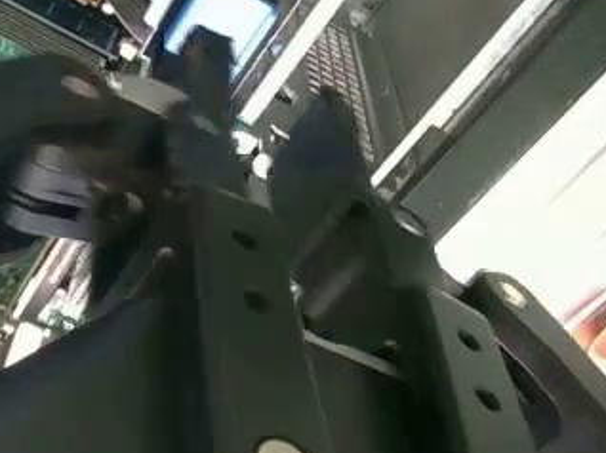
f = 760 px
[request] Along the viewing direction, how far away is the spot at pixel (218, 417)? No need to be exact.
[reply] Roughly 7 cm
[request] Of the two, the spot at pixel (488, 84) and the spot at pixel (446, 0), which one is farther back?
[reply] The spot at pixel (446, 0)
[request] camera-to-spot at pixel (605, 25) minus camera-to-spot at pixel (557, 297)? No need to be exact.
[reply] Roughly -30 cm
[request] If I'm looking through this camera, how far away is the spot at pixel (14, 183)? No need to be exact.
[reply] Roughly 10 cm
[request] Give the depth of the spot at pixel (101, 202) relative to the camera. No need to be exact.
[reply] Roughly 11 cm
